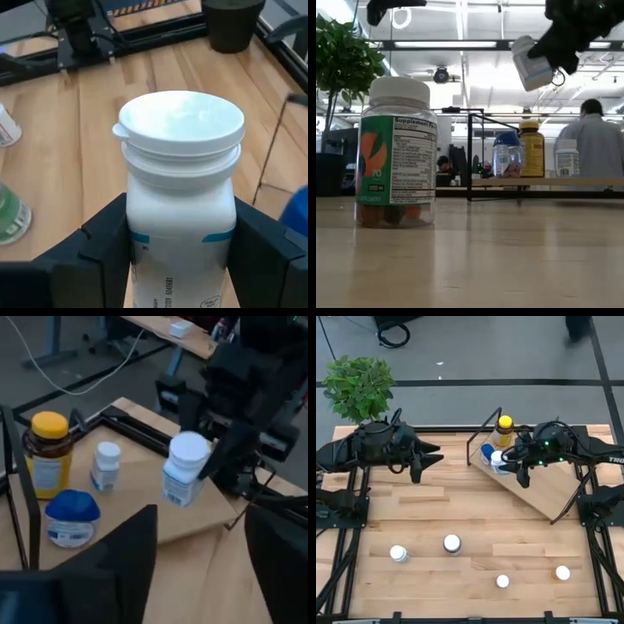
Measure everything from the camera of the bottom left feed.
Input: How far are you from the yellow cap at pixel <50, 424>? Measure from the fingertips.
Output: approximately 13.9in
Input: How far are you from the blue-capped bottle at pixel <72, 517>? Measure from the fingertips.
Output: approximately 11.5in
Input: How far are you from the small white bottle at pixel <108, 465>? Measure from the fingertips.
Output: approximately 15.1in
